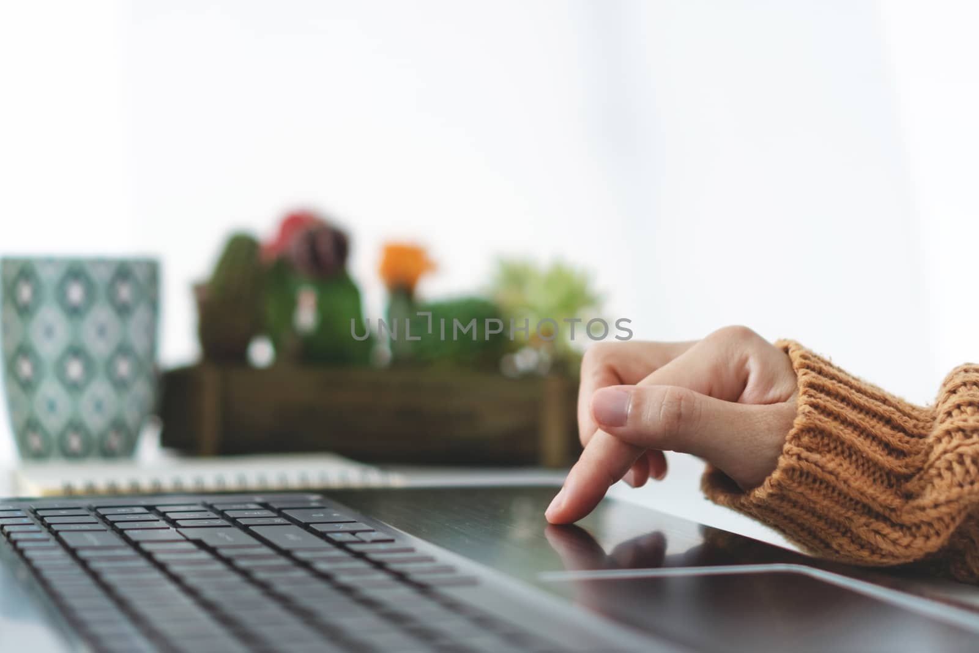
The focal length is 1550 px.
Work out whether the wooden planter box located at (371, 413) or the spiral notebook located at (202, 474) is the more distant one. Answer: The wooden planter box.
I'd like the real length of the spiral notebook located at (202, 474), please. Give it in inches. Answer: Approximately 7.3 inches.
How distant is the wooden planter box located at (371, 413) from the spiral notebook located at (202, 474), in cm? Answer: Approximately 24.8 centimetres.
